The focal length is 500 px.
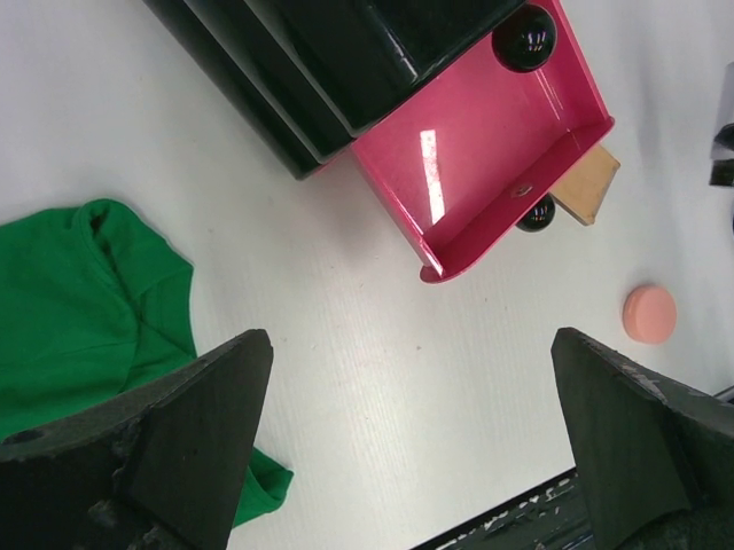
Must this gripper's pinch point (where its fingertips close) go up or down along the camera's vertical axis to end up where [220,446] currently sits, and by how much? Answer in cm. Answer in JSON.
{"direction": "down", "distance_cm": 1.9}

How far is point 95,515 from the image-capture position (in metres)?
0.071

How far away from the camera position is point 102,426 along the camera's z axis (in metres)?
0.081

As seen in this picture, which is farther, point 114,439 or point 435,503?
point 435,503

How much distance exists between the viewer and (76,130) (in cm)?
30.4

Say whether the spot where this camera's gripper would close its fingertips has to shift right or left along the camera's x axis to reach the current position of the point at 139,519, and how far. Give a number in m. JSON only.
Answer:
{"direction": "left", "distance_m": 0.049}

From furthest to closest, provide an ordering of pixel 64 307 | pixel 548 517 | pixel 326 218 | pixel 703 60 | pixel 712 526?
1. pixel 703 60
2. pixel 548 517
3. pixel 326 218
4. pixel 64 307
5. pixel 712 526

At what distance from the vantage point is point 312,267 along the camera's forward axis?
0.351 metres

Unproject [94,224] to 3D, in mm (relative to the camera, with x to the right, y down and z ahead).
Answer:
(-156, -29, 301)

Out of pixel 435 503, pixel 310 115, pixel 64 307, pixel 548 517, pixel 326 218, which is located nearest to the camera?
pixel 310 115

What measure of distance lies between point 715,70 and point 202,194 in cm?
52.4

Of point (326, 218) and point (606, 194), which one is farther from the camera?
point (606, 194)

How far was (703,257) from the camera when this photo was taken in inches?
18.98

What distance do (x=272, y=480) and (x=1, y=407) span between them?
0.155 m

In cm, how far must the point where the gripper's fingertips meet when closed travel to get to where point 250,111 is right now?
21.1

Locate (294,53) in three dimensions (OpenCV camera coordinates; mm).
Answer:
(-27, -85, 192)

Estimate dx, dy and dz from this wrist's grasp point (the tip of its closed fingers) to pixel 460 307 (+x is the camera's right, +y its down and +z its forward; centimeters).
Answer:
(6.1, 0.7, 24.0)

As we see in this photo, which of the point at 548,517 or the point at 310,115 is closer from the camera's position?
the point at 310,115

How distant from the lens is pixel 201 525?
10.4cm

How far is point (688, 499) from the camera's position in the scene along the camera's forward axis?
0.233 ft

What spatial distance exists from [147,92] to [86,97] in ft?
0.107

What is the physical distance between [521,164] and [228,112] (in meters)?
0.200

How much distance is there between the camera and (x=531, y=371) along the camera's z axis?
41.2 cm

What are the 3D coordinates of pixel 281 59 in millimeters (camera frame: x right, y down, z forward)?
(-37, -95, 222)

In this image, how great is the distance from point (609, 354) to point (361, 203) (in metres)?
0.269

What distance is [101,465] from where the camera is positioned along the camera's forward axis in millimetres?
73

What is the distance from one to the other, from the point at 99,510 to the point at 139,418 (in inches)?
0.63
